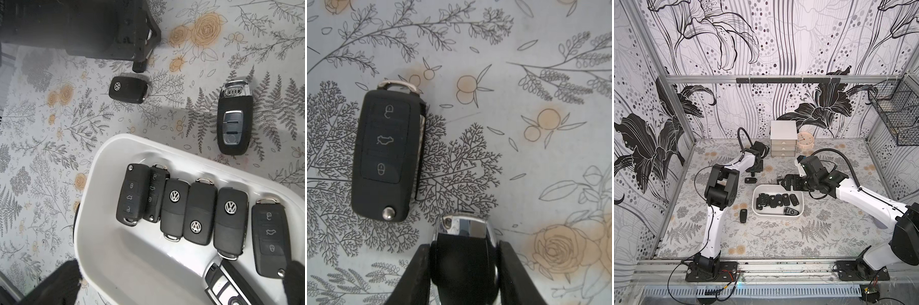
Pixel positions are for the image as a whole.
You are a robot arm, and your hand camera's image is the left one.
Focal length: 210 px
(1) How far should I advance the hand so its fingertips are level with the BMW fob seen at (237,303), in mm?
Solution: 62 millimetres
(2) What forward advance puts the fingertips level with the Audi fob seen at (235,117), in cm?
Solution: 16.4 centimetres
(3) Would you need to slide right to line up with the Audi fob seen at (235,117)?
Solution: yes
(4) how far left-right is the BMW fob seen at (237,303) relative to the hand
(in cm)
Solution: right 5.5 centimetres
